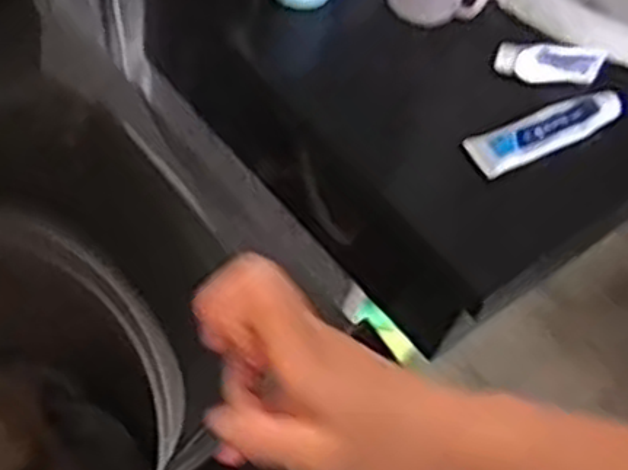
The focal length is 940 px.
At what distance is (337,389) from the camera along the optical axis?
16.34 inches

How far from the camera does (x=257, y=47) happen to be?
1156 mm

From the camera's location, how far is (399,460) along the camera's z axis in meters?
0.412

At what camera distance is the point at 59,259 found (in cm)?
76.0

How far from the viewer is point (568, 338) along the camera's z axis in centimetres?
179.6

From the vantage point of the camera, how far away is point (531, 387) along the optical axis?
1796mm

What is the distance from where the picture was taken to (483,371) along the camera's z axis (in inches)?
70.20

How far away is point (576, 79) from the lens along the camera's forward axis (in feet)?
3.483

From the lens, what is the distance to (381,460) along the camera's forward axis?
41.3 centimetres
